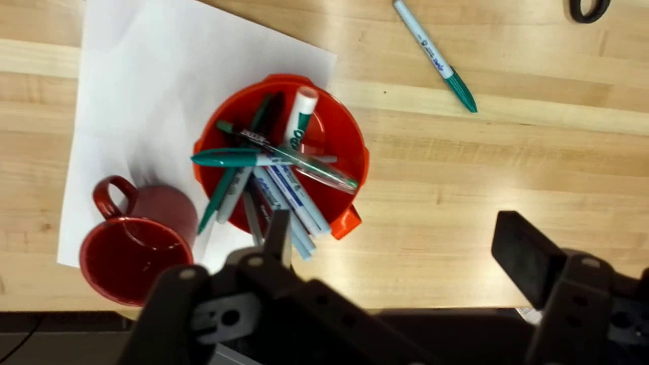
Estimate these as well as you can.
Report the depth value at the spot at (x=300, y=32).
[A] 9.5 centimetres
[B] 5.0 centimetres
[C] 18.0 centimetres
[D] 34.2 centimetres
D
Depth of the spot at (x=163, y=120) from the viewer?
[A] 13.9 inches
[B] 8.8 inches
A
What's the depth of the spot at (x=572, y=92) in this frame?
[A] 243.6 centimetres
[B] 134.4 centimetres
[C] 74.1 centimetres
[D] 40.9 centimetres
D
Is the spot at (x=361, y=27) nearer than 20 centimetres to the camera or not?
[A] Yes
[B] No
B
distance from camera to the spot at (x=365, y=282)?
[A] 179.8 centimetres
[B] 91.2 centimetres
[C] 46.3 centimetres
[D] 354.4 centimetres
C
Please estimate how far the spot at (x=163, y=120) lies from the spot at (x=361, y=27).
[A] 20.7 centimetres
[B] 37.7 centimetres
A
